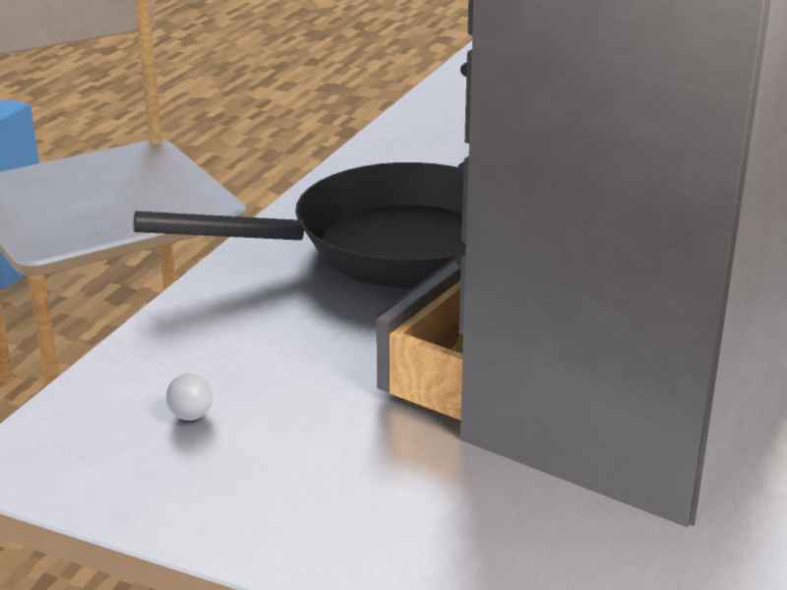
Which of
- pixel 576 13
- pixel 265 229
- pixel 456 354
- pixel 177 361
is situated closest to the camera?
pixel 576 13

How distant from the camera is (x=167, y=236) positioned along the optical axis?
231.7 centimetres

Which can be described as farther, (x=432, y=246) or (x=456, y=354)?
(x=432, y=246)

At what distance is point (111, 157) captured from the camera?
259.8 centimetres

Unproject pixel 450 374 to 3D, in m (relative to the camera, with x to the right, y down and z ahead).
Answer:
(0.047, 0.066, 1.068)

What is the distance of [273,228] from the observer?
1320 millimetres

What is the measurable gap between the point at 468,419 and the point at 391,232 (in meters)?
0.389

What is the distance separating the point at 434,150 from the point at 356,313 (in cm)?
41.4

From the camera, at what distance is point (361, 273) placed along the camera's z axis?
1.297 m

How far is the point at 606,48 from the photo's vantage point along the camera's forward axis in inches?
33.36

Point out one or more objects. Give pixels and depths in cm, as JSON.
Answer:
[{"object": "ball", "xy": [189, 396], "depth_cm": 107.3}]

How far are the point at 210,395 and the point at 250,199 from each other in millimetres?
2460

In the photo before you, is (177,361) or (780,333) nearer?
(780,333)

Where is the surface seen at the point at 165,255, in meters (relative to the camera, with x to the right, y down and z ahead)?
(-0.494, -0.086, 2.788)

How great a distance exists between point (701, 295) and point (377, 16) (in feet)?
13.856

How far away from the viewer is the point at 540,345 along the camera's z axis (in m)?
0.982

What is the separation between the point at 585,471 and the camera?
1.008 metres

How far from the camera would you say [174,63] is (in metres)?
4.482
